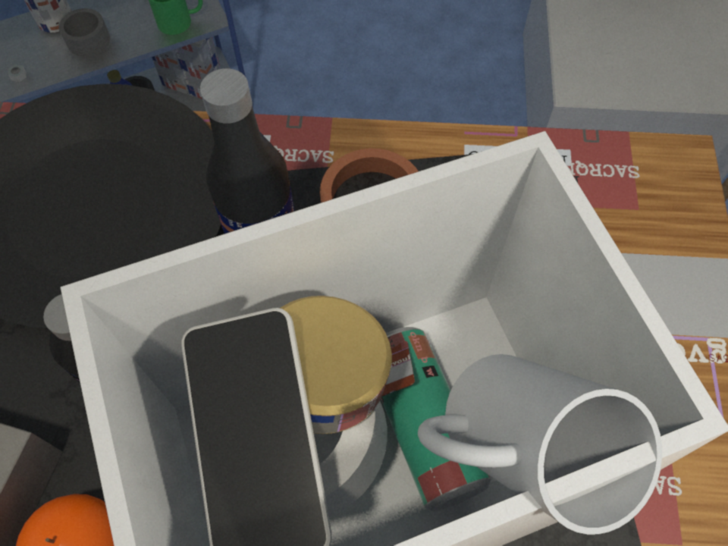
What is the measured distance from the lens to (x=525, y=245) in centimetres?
50.7

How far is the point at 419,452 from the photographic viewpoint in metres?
0.524

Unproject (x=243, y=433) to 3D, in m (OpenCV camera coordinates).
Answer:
(-0.069, 0.092, 0.411)

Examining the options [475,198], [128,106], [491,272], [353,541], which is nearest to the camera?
[475,198]

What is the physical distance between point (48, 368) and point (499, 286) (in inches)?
15.18

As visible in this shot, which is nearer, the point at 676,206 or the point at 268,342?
the point at 268,342

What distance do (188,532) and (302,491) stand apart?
11.6 centimetres

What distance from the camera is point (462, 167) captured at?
43.1 centimetres

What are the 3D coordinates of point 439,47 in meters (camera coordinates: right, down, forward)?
(0.212, -0.633, 2.007)

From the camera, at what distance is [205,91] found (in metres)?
0.445

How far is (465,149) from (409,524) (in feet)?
1.181

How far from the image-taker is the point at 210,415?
41.6cm

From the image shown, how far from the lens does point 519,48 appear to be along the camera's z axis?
6.570 feet

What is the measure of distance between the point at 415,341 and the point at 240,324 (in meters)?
0.177

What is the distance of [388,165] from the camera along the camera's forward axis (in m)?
0.681

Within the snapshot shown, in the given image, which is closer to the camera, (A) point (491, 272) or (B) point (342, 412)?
(B) point (342, 412)

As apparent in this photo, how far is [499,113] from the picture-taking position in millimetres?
1899
